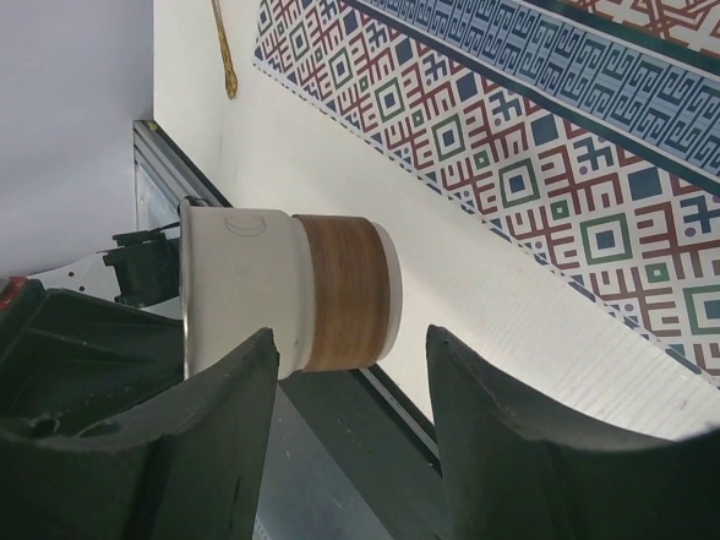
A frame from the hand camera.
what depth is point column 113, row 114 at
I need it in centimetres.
76.3 centimeters
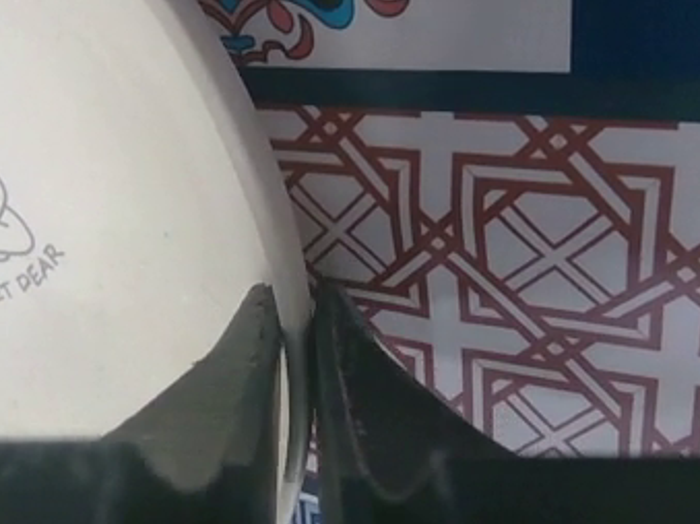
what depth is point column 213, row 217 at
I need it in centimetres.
14.8 centimeters
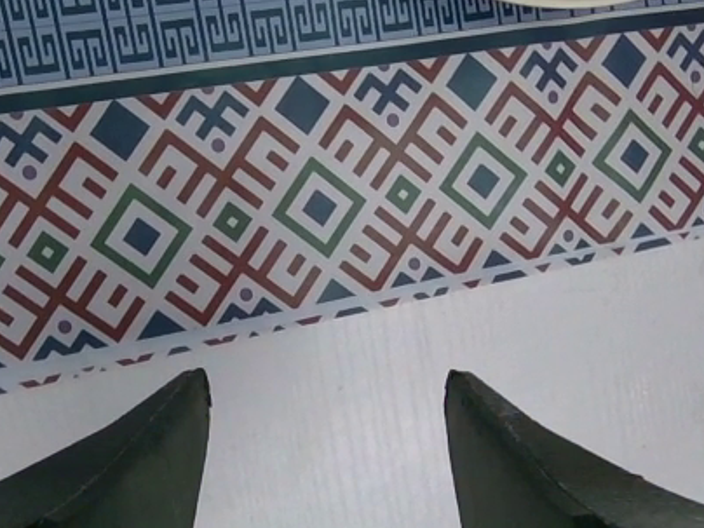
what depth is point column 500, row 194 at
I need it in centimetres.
25.7 centimeters
